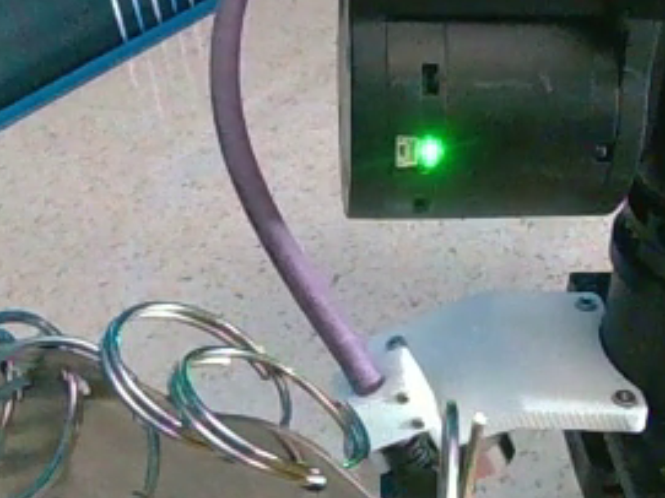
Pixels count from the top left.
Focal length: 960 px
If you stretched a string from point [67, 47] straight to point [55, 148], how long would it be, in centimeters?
14cm
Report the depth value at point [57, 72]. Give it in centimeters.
71cm
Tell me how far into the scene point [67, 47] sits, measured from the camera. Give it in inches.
28in
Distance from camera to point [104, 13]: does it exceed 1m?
No
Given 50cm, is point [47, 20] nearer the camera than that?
No
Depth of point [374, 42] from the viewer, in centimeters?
18cm
